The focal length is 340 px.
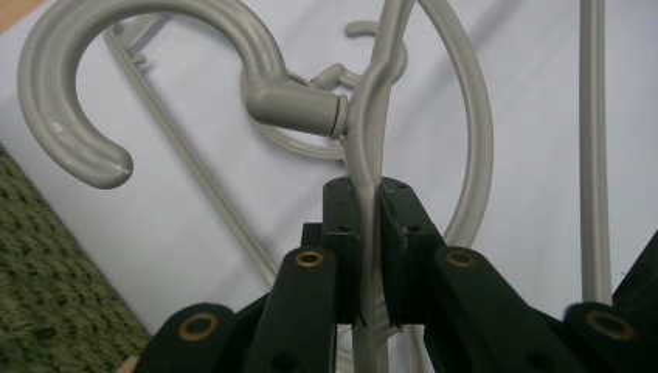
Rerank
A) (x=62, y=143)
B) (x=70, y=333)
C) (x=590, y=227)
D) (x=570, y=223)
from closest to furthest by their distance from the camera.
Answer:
(x=62, y=143) < (x=70, y=333) < (x=590, y=227) < (x=570, y=223)

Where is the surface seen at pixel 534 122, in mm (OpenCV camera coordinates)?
(147, -46, 239)

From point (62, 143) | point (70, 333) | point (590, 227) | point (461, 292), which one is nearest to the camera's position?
point (461, 292)

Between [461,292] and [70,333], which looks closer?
[461,292]

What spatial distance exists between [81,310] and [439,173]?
0.761 feet

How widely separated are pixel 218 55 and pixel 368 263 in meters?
0.249

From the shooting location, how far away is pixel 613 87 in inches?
9.51

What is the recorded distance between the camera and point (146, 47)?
286mm

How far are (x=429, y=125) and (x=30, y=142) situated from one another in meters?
0.312

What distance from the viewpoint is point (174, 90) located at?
0.270 metres

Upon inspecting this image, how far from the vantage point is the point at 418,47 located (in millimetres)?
266

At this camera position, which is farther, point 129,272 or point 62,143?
point 129,272

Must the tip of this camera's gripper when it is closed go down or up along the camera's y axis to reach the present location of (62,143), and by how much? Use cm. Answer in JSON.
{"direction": "up", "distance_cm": 1.8}

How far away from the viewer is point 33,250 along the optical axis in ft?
0.639

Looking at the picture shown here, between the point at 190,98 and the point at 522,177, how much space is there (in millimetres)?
253

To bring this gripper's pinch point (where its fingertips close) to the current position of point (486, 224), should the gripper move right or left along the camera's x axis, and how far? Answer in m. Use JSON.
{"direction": "right", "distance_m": 0.093}

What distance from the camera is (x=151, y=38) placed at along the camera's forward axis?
289 mm

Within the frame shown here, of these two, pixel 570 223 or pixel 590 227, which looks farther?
pixel 570 223

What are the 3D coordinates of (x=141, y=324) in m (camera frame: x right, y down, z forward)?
(-0.120, 0.088, 0.214)

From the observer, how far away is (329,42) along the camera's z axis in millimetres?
273

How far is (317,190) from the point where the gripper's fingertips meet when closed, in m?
0.124

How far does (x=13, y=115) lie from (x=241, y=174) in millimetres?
205

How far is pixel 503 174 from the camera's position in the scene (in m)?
0.229

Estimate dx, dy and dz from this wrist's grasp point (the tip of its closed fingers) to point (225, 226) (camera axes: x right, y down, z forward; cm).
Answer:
(-8.1, 2.0, 11.9)

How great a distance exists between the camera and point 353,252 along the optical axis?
7.7 centimetres

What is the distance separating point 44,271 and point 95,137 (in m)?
0.154

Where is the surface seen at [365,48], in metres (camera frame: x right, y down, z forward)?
(0.029, -0.110, 0.269)
